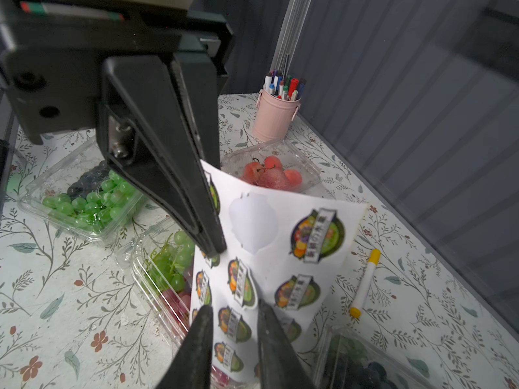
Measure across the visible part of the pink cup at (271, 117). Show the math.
Real span ~ 8.7 cm
Opposite edges: (257, 113), (290, 123)
Span in pixels = sqrt((290 - 257)**2 + (123 - 113)**2) = 34 px
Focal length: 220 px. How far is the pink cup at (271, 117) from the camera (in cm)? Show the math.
Distance from the camera = focal length * real span / span in pixels = 220 * 8.7 / 34 = 56.3 cm
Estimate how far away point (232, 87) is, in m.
0.776
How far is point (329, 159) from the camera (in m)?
0.586
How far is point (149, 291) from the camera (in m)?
0.285
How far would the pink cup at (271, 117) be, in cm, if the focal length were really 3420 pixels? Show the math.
Distance from the camera = focal length * real span / span in pixels = 3420 * 8.7 / 34 = 875.1 cm
